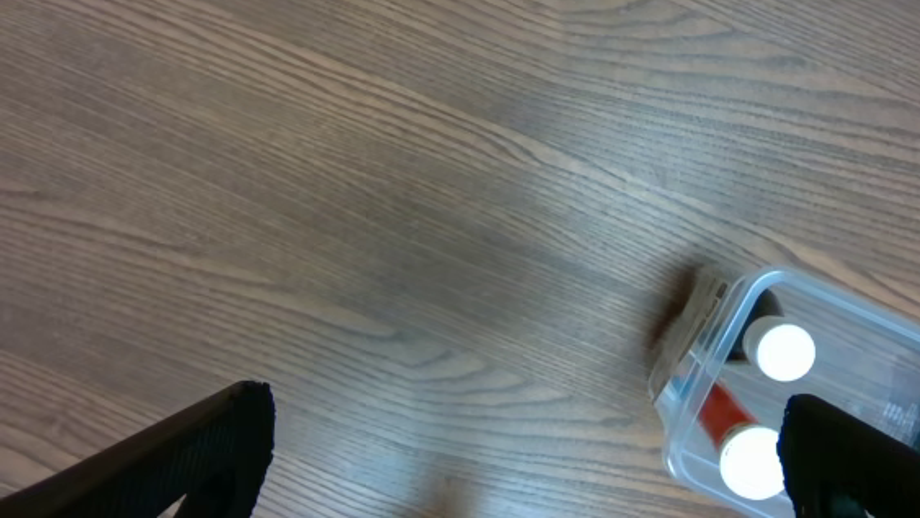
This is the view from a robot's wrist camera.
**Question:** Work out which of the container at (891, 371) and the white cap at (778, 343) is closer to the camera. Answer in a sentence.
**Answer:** The white cap is closest.

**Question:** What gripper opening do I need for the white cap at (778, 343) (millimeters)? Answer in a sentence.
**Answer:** That'd be about 34 millimetres.

